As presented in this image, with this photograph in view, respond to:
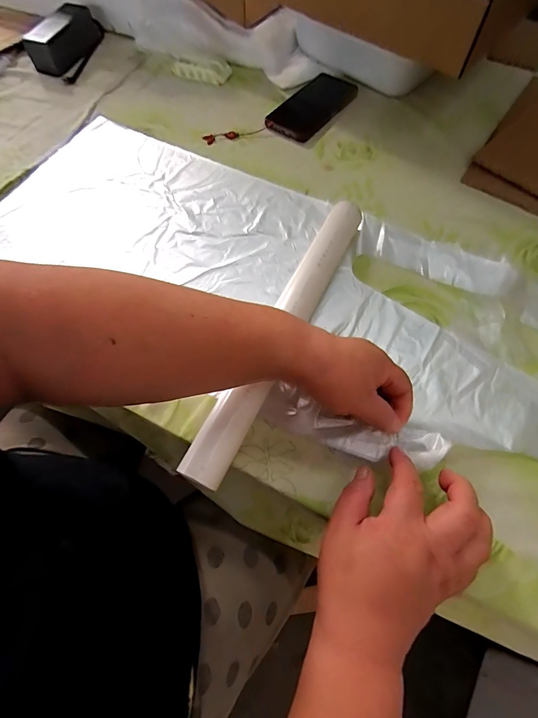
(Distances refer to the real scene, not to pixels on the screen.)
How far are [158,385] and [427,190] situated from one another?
456 mm

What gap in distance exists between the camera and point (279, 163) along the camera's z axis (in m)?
0.55

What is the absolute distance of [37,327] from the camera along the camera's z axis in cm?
22.6

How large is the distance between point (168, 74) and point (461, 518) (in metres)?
0.79

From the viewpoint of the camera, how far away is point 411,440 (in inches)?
13.42

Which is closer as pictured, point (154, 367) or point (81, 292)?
point (81, 292)

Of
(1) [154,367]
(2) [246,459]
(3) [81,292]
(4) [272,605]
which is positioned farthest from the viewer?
(4) [272,605]

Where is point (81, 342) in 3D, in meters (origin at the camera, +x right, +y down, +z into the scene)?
(-0.118, -0.011, 0.239)

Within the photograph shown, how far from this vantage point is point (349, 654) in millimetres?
242

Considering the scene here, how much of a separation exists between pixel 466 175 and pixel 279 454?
1.553 feet

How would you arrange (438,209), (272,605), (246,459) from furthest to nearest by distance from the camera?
1. (438,209)
2. (272,605)
3. (246,459)

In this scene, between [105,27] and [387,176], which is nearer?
[387,176]

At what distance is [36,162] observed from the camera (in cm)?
55.4

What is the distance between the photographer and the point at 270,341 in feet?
0.92

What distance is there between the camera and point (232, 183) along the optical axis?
1.753 feet

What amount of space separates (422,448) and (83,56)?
87.7cm

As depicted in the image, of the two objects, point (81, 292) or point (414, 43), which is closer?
point (81, 292)

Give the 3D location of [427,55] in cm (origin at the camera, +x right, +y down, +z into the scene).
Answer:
(22.0, -41.9, 52.2)

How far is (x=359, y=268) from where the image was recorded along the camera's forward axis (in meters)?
0.46

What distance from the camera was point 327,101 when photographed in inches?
24.30

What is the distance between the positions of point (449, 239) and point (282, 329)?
0.32m

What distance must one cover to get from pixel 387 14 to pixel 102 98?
0.45 m

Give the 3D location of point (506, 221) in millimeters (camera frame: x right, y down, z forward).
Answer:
(311, -181, 496)
